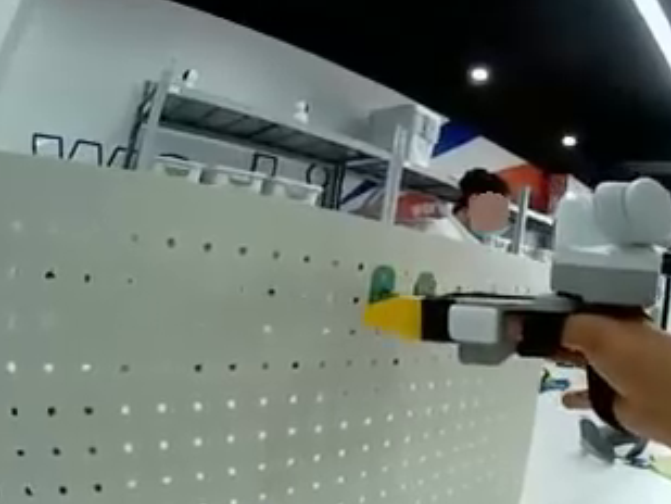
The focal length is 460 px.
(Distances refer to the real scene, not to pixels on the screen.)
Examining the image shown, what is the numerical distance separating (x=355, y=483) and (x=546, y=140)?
16.556ft

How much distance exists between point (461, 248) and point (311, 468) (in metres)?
0.247

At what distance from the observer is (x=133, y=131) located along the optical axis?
7.996 ft

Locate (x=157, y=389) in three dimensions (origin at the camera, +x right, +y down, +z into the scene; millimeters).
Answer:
(-121, 82, 275)

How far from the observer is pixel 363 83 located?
342.5 centimetres

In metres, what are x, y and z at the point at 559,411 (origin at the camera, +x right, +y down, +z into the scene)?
(0.623, 0.457, 1.140)

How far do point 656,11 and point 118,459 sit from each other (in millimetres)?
2529

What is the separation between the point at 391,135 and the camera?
309.6 centimetres

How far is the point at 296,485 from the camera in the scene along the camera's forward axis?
13.16 inches

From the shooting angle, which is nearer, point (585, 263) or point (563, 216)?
point (585, 263)

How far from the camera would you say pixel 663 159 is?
4.228 metres

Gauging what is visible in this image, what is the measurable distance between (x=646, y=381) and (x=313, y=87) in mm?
3240

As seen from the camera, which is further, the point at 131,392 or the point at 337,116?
the point at 337,116

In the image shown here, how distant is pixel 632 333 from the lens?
201mm

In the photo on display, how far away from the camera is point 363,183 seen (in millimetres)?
3404

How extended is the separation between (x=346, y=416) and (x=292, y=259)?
0.137m

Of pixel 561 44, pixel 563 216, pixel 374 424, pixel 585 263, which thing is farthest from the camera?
pixel 561 44

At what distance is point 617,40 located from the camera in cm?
254.2

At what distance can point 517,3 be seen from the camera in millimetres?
2528

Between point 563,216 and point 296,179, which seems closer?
point 563,216

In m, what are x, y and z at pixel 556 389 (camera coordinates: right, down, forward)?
(0.754, 0.479, 1.405)

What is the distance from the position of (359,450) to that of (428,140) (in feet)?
9.874

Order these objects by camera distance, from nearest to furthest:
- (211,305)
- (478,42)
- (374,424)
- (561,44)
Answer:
1. (211,305)
2. (374,424)
3. (561,44)
4. (478,42)
